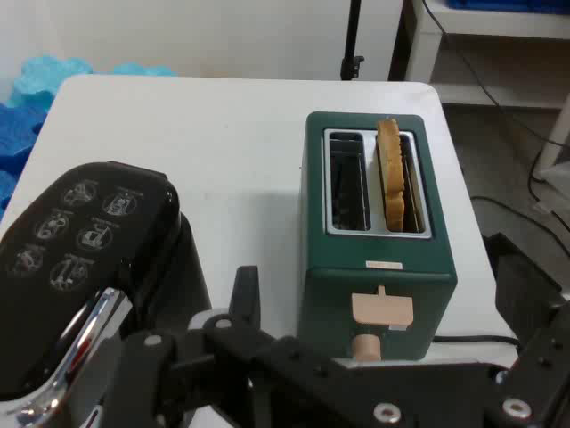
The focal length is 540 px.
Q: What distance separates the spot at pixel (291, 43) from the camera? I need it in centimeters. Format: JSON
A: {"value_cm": 130.4}
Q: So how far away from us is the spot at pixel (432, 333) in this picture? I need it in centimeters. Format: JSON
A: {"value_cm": 50.5}
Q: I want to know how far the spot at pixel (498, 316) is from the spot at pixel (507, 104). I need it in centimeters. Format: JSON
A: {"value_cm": 103.9}
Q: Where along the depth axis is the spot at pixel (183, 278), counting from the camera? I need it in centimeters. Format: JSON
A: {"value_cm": 42.3}
